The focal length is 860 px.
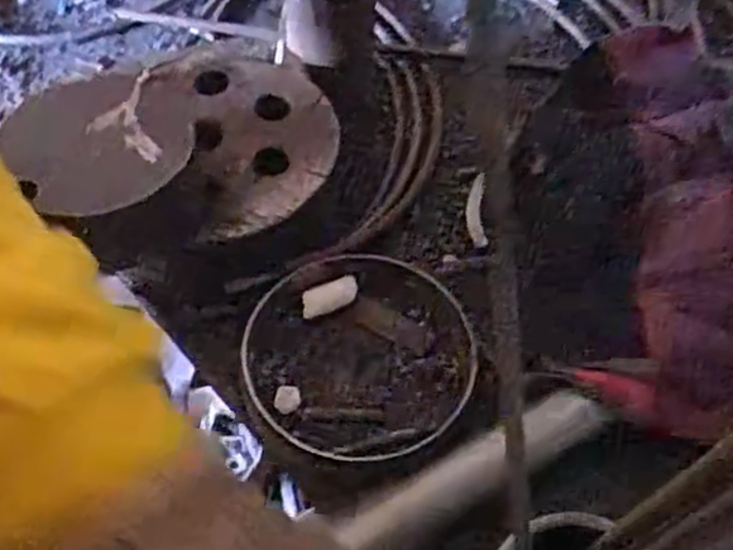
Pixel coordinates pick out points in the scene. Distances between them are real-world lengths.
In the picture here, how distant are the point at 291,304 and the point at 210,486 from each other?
0.154 meters

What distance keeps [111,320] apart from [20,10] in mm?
304

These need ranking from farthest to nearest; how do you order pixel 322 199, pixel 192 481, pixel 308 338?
pixel 322 199 > pixel 308 338 > pixel 192 481

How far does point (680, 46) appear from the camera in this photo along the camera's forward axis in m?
0.366

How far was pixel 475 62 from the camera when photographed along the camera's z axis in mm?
444

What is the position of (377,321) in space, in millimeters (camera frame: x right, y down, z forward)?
(4, 19, 356)

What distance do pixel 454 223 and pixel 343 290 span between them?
61mm

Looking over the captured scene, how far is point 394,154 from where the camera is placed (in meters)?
0.414

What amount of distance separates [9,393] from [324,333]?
168mm

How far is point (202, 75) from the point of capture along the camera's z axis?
15.05 inches

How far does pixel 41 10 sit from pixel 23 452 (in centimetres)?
32.9

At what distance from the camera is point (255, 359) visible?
345 mm

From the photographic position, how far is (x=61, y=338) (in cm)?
21.3

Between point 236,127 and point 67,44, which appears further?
point 67,44

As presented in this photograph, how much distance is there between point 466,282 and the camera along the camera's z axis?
0.359 metres

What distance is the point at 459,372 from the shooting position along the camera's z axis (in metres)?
0.348

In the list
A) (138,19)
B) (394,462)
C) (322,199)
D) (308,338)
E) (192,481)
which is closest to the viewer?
(192,481)

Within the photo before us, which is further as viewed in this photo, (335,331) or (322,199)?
(322,199)

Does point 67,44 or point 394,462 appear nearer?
point 394,462

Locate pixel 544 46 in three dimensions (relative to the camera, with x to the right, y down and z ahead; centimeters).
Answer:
(9.2, -11.9, 45.6)

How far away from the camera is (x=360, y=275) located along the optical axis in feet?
1.180

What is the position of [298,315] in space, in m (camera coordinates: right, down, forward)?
(-0.028, 0.017, 0.356)

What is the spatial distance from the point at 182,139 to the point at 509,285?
147mm
